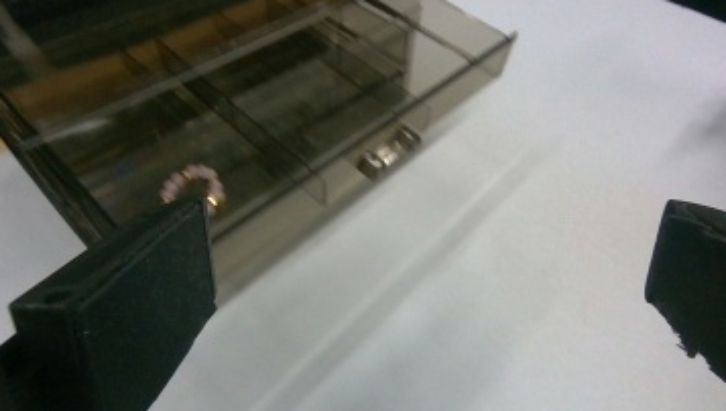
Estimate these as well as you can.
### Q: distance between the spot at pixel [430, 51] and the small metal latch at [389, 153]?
12.4 cm

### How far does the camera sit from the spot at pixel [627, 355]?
23.2 cm

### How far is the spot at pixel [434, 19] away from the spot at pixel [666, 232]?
23.5 cm

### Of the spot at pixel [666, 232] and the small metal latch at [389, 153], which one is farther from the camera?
the small metal latch at [389, 153]

